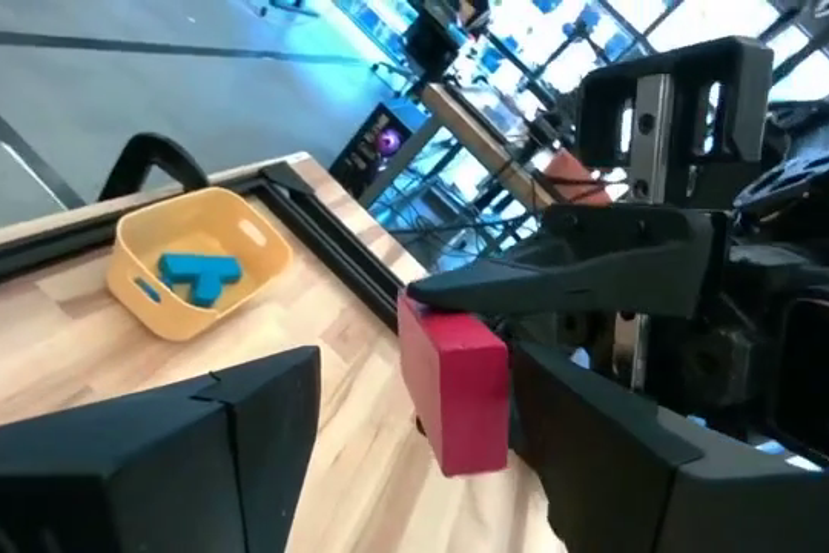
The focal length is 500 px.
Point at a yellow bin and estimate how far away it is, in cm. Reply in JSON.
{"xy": [204, 223], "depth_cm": 49.0}
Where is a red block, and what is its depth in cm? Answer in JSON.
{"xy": [453, 354], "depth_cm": 11.0}
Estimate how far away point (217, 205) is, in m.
0.484
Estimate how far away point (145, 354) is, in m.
0.384
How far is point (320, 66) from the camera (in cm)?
369.6
